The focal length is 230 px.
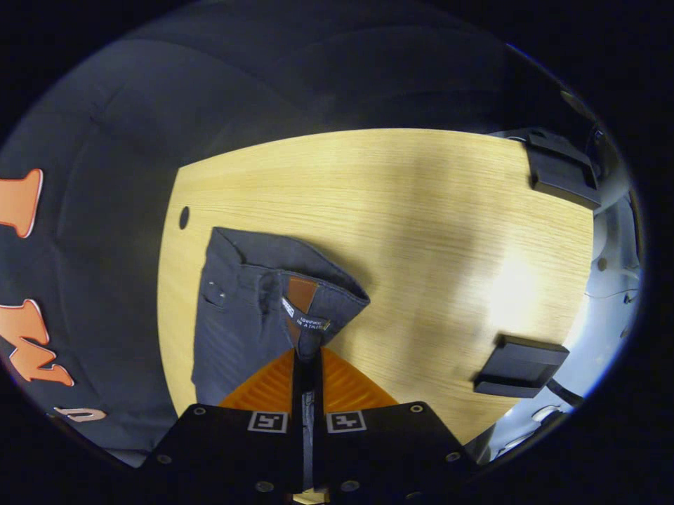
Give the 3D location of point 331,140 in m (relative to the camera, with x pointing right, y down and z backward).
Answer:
(-0.002, -0.154, -0.241)

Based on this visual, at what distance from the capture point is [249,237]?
0.280 m

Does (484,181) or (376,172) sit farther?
(376,172)

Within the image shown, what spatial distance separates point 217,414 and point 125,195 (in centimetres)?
57.3

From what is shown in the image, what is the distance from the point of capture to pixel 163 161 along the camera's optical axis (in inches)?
15.86

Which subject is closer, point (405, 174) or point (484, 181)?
point (484, 181)

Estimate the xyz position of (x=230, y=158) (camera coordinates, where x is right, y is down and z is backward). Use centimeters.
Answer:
(-18.7, -19.8, -34.3)

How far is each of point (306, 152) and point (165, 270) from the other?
47.0 centimetres

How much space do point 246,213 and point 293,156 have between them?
11.3cm

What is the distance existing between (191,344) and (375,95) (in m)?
0.968

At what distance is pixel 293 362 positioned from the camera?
0.113m

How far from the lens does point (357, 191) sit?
0.716 ft

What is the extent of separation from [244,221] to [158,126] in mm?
415

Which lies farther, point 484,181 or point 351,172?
point 351,172

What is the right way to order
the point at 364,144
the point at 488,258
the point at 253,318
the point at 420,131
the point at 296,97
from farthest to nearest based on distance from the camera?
1. the point at 296,97
2. the point at 253,318
3. the point at 364,144
4. the point at 420,131
5. the point at 488,258

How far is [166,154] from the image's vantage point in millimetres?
399

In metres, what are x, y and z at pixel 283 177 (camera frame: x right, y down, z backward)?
(-0.066, -0.111, -0.269)

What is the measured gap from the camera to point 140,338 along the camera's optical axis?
420 mm

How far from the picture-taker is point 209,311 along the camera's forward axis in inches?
12.17

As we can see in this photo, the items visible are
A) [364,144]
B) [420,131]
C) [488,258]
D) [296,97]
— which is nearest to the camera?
[488,258]

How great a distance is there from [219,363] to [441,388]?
1.080 feet

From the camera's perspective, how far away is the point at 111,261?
12.83 inches

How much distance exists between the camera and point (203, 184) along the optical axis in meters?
0.376
